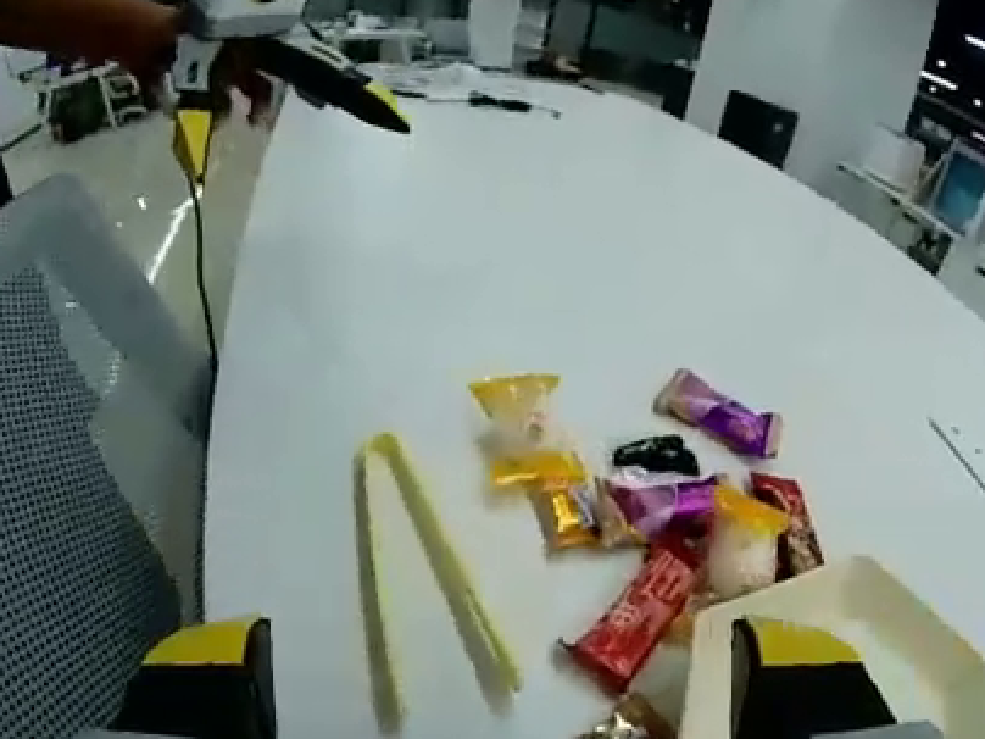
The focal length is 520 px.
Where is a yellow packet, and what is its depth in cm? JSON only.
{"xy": [527, 442], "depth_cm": 26.0}
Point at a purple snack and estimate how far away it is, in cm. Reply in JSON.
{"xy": [744, 430], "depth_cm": 29.8}
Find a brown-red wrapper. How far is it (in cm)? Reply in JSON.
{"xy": [620, 642], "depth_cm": 18.9}
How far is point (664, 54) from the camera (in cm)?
471.4
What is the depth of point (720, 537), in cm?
21.6
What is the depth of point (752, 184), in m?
0.903
